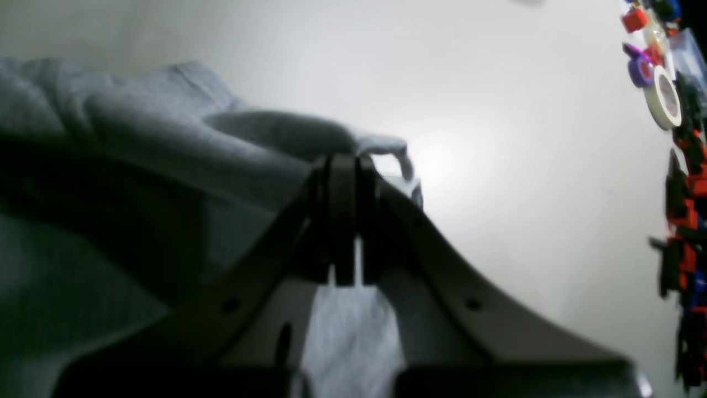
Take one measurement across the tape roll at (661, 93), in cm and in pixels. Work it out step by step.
Real size ≈ 10.6 cm
Edge pixels: (653, 74), (673, 128)
Apparent size = √((673 - 653)² + (128 - 74)²) = 58 px
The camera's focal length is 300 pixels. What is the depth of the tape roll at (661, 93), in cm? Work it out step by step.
Distance from the camera = focal length · real size / apparent size = 300 · 10.6 / 58 = 54.8 cm
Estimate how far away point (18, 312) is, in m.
0.13
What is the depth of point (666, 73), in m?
0.56
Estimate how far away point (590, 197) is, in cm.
41.8
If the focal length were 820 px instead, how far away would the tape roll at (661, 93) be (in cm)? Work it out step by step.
Distance from the camera = focal length · real size / apparent size = 820 · 10.6 / 58 = 149.9 cm
